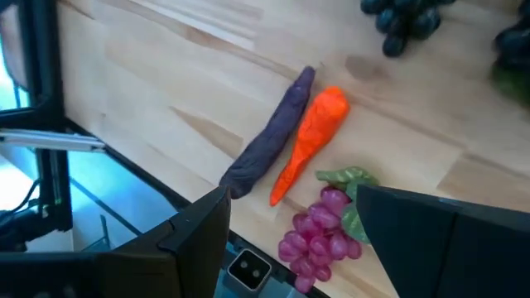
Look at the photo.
Does the orange carrot appear to the left of the jaws?
A. No
B. Yes

A.

Choose left or right: where is the gripper relative to the dark purple eggplant in the picture?
A. left
B. right

B.

